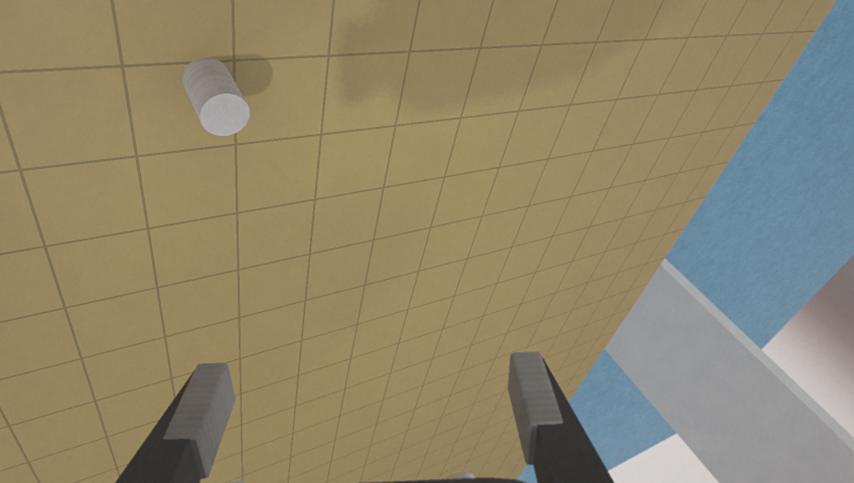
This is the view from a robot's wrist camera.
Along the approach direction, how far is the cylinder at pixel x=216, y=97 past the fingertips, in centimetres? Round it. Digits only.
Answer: 10
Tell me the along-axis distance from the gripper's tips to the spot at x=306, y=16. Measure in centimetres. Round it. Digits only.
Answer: 13
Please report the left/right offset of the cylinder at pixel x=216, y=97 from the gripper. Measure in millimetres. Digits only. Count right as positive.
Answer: -56
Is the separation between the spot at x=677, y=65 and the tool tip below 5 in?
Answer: no
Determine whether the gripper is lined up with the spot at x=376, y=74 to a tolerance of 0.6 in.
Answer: no
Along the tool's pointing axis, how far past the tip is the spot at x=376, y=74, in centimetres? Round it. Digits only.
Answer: 16
